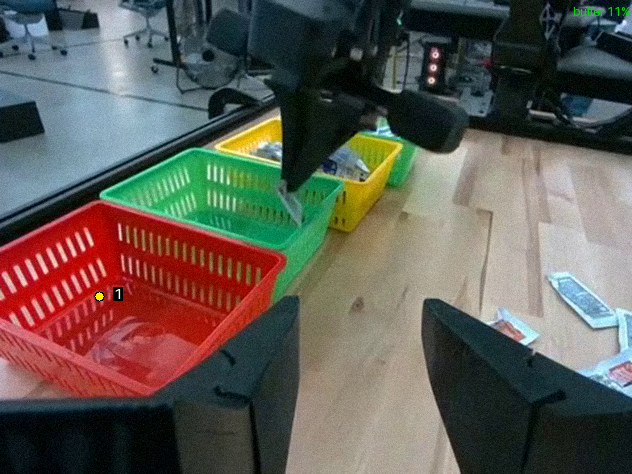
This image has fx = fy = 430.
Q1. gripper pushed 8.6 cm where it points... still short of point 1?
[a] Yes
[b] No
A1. [a] Yes

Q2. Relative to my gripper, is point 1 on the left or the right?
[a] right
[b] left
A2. [b] left

